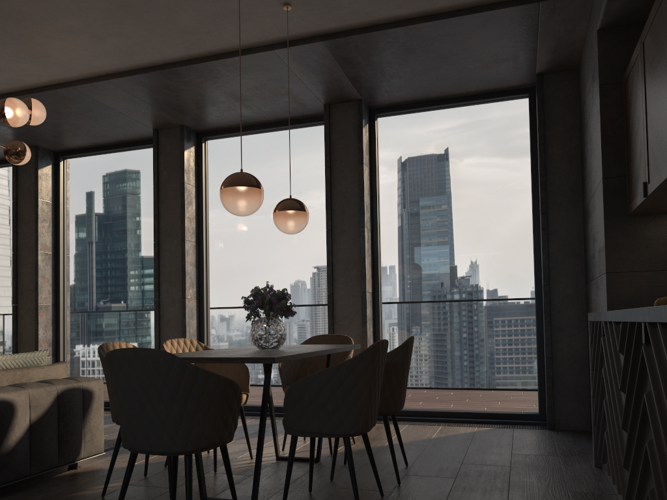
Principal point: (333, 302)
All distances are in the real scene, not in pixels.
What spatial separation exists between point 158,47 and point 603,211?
343 centimetres

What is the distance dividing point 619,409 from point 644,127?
1.52 meters

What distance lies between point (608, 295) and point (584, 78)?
73.0 inches

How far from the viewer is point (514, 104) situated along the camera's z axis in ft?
17.1

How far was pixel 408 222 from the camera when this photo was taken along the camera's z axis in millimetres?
5495

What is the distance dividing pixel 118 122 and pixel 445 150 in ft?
10.8

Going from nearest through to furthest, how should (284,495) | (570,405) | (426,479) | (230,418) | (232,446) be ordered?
1. (230,418)
2. (284,495)
3. (426,479)
4. (232,446)
5. (570,405)

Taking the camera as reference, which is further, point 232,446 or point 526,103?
point 526,103

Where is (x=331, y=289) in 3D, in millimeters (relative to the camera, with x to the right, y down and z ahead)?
(-15, -125, 5405)

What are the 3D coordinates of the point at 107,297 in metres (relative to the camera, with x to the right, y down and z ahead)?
(-2.58, -0.06, 6.56)

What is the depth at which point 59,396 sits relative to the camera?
351cm

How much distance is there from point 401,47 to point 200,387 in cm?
322

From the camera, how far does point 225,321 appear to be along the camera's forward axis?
607 cm

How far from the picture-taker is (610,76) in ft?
11.9

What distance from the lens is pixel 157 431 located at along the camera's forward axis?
2363 millimetres

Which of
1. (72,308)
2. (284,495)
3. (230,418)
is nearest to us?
(230,418)

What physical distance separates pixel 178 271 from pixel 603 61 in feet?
13.8

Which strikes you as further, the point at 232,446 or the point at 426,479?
the point at 232,446

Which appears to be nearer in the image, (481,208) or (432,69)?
(432,69)

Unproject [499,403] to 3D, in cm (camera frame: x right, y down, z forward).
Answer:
(150, 91, 519)

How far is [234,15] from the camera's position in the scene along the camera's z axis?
3.97 meters

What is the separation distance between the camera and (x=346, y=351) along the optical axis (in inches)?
174

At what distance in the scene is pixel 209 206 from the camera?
6175 millimetres
